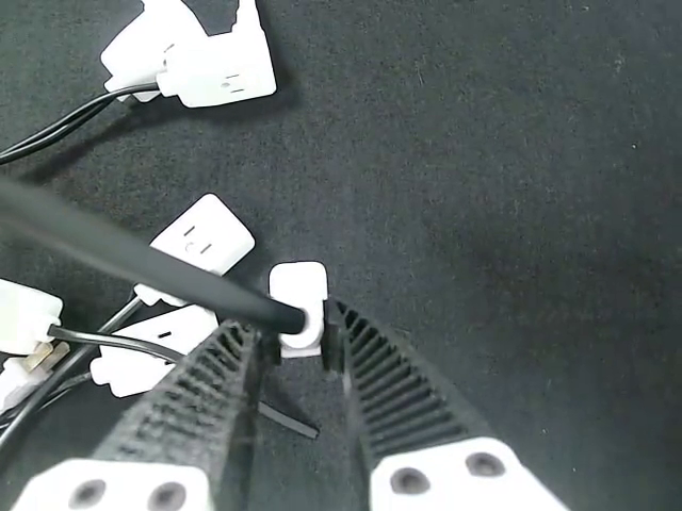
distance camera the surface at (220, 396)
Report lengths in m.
0.097 m
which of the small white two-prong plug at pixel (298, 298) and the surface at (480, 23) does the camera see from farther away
the surface at (480, 23)
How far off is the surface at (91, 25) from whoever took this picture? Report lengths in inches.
10.5 in
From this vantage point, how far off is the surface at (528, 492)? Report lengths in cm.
7.6 cm
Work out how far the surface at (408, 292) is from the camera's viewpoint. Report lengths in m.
0.227 m
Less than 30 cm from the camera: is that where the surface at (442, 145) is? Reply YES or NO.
YES
